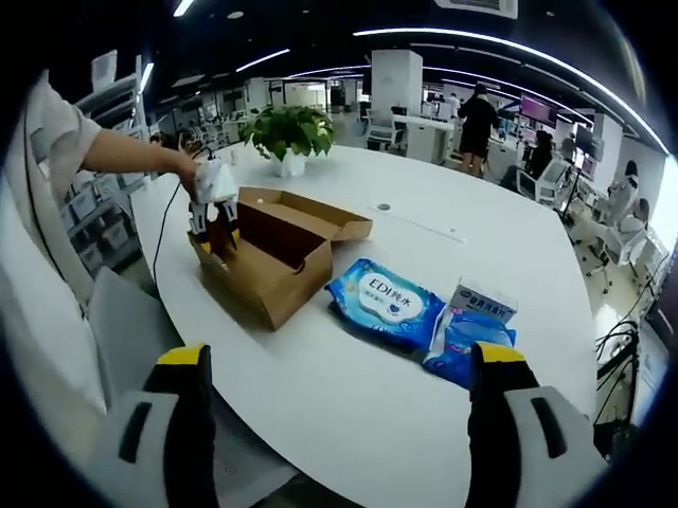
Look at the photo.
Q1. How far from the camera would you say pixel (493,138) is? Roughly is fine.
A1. around 225 cm

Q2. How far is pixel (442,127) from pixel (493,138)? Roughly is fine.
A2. around 77 cm

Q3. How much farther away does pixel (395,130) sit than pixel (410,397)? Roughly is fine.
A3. around 270 cm

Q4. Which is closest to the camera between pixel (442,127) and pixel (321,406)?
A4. pixel (321,406)

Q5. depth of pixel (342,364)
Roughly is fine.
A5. around 29 cm

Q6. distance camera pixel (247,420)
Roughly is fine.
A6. around 21 cm

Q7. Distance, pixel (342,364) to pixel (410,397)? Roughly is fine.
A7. around 11 cm

